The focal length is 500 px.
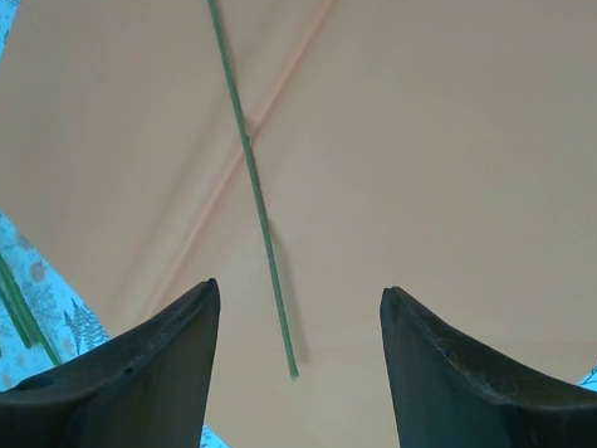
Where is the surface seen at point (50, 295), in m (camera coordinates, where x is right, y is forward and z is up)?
(-0.250, 0.498, -0.072)

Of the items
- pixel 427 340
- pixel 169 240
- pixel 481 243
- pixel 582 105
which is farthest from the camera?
pixel 169 240

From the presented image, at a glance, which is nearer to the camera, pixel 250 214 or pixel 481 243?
pixel 481 243

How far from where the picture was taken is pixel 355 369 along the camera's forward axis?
0.364 metres

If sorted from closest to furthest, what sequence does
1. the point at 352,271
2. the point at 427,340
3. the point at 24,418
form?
the point at 24,418 < the point at 427,340 < the point at 352,271

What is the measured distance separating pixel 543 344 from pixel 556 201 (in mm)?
90

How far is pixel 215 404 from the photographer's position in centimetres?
42.4

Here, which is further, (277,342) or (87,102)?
(87,102)

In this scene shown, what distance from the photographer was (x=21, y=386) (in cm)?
7.3

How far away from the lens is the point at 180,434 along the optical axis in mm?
106

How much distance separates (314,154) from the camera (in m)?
0.357

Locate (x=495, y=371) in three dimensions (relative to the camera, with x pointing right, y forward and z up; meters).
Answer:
(0.033, 0.082, -0.025)

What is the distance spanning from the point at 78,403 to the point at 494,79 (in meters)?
0.302

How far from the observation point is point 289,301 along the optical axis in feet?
1.247

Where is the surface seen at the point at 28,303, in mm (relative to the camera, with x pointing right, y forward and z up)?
(-283, 515, -84)

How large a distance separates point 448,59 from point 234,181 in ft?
0.583

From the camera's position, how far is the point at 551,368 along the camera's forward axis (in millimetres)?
306

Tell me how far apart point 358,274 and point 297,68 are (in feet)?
0.504

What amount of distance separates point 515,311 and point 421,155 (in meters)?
0.117

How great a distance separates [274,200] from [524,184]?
174 mm

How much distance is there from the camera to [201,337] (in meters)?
0.126

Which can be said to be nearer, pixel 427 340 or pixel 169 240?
pixel 427 340

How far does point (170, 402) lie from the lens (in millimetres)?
98
